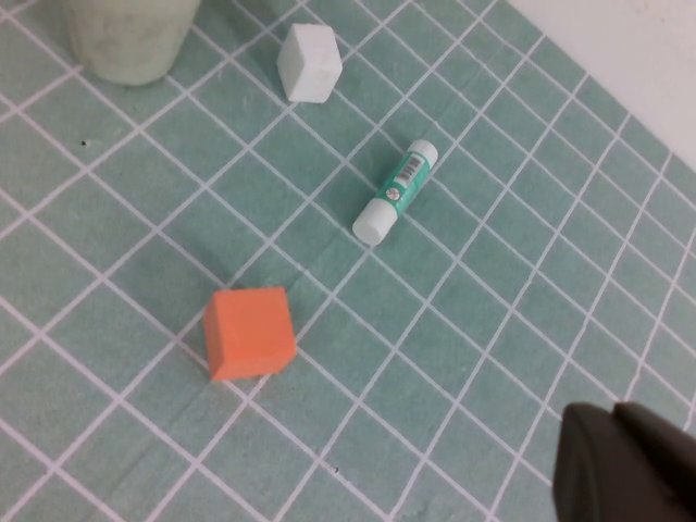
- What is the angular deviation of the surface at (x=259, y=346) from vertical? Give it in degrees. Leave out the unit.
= 87
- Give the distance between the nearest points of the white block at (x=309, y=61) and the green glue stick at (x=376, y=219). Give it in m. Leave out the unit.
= 0.06
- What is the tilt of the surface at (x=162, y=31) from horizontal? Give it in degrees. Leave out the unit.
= 82
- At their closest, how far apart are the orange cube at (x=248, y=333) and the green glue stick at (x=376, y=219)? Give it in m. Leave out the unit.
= 0.08
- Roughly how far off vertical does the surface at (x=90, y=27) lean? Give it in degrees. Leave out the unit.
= 8
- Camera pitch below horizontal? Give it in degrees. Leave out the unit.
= 57
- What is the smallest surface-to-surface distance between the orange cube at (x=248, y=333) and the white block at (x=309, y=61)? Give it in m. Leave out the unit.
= 0.14
